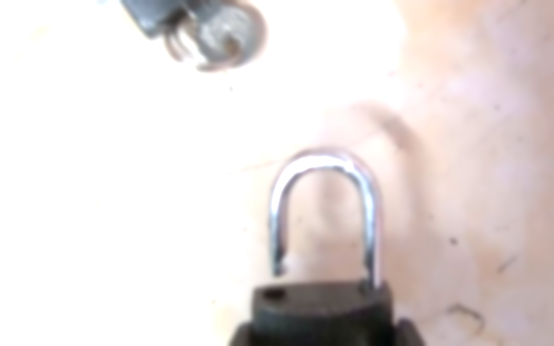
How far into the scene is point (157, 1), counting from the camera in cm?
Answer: 10.2 centimeters.
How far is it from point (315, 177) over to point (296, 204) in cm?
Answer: 0.9 centimeters.
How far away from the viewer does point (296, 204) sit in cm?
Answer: 12.2 centimeters.
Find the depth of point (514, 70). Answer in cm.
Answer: 11.4 centimeters.
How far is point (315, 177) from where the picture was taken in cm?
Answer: 12.0 centimeters.
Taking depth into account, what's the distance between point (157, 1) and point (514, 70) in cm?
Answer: 10.4 centimeters.
